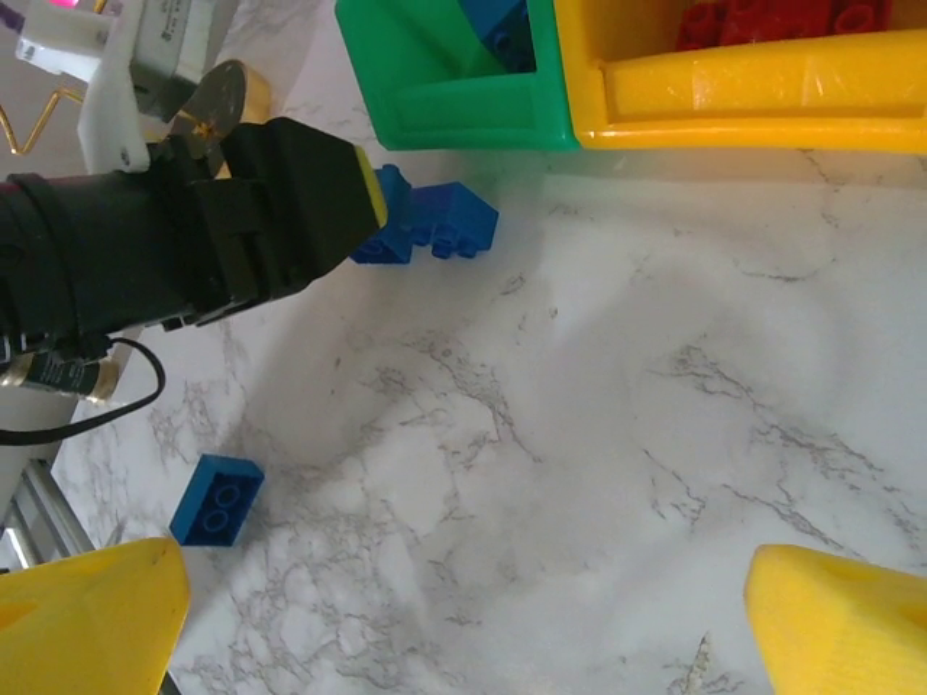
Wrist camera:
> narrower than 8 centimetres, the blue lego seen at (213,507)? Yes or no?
yes
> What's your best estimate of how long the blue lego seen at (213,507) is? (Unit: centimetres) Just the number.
5.3
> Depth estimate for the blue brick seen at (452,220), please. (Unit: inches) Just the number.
9.7
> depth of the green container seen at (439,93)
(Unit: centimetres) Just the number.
24.9
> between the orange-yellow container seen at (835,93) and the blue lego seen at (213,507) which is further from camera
blue lego
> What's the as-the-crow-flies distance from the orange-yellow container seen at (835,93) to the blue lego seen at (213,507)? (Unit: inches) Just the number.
13.0
